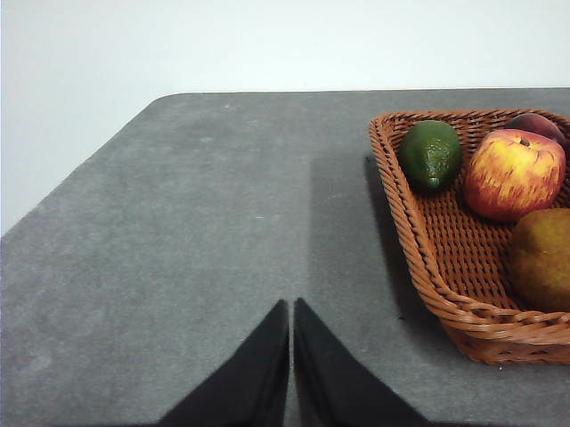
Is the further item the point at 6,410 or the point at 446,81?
the point at 446,81

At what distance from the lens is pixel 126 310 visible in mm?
281

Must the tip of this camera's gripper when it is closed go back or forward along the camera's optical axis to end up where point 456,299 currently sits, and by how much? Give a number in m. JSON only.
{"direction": "forward", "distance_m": 0.075}

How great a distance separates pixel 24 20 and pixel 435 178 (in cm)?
69.5

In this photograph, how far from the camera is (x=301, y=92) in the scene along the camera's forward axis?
28.03 inches

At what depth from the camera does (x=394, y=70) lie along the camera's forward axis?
687 millimetres

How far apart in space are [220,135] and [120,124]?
0.300m

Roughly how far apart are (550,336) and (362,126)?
42.1cm

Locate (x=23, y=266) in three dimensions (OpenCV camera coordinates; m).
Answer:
(-0.214, 0.042, 0.324)

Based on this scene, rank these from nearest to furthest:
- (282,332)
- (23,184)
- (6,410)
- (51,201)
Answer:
1. (282,332)
2. (6,410)
3. (51,201)
4. (23,184)

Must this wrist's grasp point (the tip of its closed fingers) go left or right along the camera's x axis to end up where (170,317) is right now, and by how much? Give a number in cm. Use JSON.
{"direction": "left", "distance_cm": 8.3}

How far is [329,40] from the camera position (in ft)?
2.172

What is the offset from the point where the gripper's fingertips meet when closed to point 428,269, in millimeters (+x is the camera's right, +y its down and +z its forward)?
(73, 0, 96)

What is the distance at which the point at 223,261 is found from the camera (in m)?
0.324

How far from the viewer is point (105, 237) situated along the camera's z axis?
35.5 centimetres

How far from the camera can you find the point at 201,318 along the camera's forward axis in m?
0.272

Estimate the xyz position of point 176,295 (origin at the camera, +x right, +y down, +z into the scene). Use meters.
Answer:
(-0.083, 0.059, 0.292)

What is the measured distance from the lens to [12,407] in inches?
8.71

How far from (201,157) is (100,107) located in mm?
358

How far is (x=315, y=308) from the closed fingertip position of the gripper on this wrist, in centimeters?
15.9

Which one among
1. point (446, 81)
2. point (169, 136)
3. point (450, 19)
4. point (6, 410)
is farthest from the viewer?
point (446, 81)

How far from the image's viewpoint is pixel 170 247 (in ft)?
1.115

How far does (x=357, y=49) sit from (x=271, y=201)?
39.6cm

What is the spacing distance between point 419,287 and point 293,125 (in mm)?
405

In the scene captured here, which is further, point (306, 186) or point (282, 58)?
point (282, 58)

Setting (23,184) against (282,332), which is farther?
(23,184)

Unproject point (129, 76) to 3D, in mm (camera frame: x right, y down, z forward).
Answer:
(-279, -238, 700)
